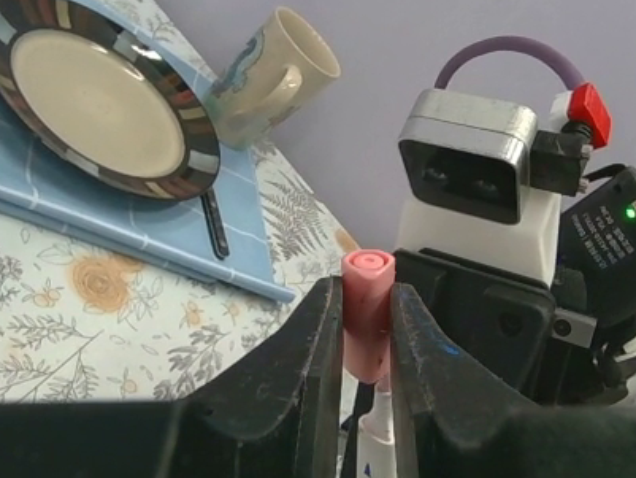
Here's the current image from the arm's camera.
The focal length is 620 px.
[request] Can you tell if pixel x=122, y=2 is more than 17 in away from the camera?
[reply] yes
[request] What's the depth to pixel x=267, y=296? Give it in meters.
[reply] 0.561 m.
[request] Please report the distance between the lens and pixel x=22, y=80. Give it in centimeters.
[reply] It's about 48.7 cm away.
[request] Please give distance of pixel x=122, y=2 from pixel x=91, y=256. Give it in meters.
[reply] That's roughly 0.377 m.
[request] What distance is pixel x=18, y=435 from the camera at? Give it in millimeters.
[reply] The depth is 35 mm.
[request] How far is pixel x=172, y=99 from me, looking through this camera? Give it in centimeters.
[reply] Roughly 61.6 cm.
